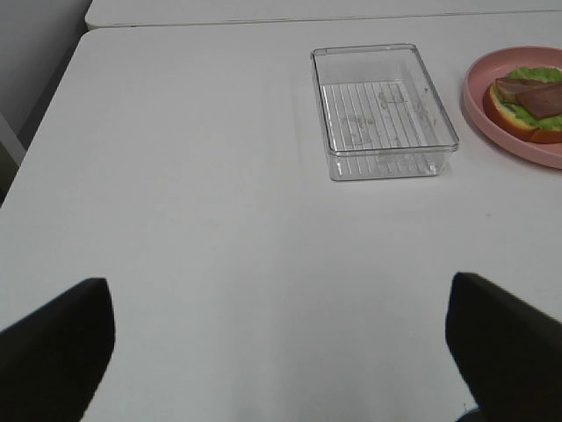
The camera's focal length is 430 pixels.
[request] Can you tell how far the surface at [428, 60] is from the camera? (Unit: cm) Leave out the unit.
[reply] 61.8
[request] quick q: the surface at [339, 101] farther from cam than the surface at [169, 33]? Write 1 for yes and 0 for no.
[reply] 0
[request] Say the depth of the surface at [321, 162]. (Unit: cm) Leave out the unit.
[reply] 49.2
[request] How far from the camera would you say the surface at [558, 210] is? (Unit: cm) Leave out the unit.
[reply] 44.3
